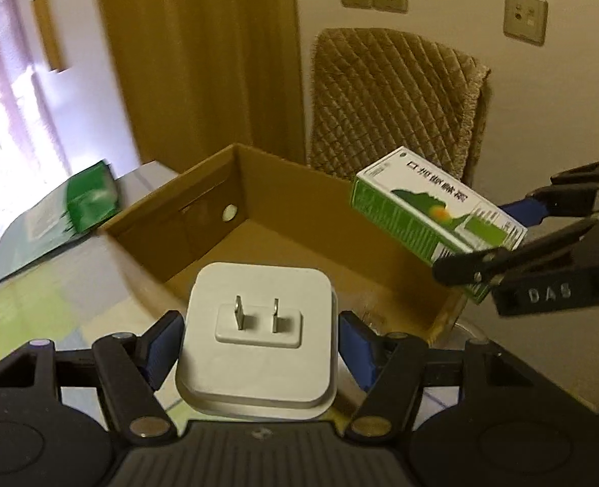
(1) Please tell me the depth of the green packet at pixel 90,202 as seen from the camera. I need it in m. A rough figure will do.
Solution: 0.52 m.
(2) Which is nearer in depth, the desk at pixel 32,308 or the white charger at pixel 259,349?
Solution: The white charger.
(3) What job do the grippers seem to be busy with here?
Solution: They seem to be moving small items into or out of an open box on a table.
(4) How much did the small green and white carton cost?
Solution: can't tell from the photo
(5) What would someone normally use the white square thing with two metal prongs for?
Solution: plugging into a power outlet
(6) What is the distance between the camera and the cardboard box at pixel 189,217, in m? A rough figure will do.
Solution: 0.46 m.
